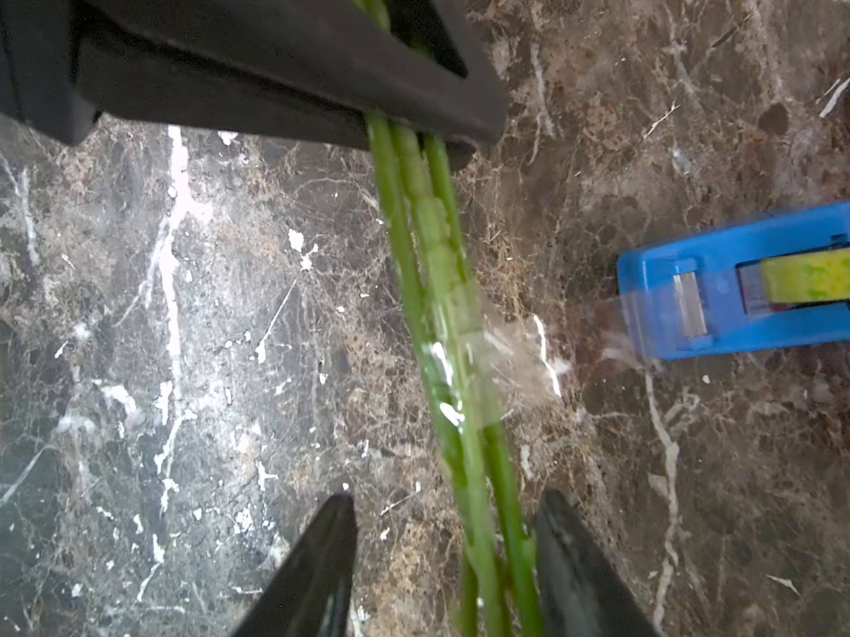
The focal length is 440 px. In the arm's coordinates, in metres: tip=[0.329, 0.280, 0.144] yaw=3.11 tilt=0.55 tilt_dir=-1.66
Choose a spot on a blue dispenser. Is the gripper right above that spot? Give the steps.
Blue dispenser: pixel (701, 288)
Where the gripper would land: (445, 516)
Error right in the picture: about 0.113 m
Error up in the picture: about 0.050 m
Picture right, in the arm's axes = (cos(yaw), sin(yaw)) = (cos(3.11), sin(3.11)) = (-1.000, 0.032)
Picture up, in the arm's axes = (-sin(yaw), cos(yaw)) = (-0.032, -1.000)
Move = error right * picture right + error up * picture up = 0.113 * (-1.000, 0.032) + 0.050 * (-0.032, -1.000) = (-0.115, -0.046) m
Goal = tip + move = (0.329, 0.280) + (-0.115, -0.046) = (0.214, 0.234) m
Distance to move = sqrt((-0.115)^2 + (-0.046)^2) = 0.124 m
Lined up (within 0.02 m)? 0.124 >= 0.02, so no
